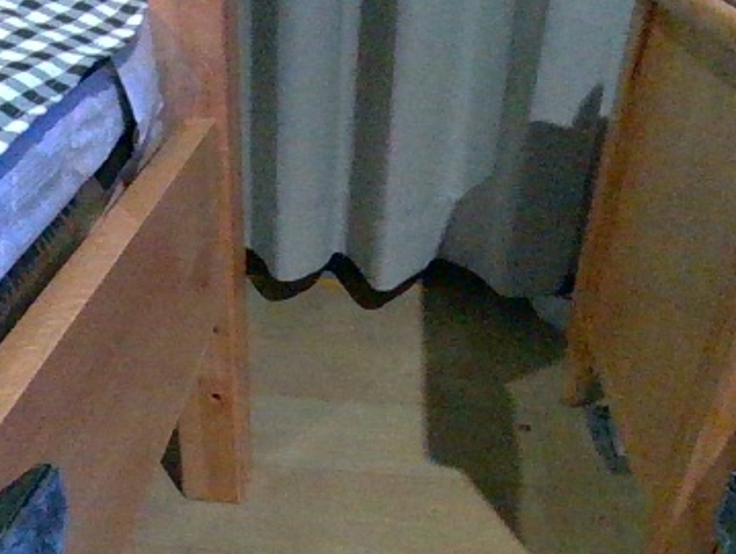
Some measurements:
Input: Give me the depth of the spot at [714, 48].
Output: 22.7 inches
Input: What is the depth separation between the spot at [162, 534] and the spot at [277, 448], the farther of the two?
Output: 4.6 inches
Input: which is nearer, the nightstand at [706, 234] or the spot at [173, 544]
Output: The nightstand at [706, 234]
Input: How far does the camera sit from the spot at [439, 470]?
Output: 33.0 inches
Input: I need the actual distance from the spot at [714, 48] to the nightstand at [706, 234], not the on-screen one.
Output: 5.1 inches
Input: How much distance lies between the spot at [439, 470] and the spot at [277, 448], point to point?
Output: 6.7 inches
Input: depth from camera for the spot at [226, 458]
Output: 29.0 inches
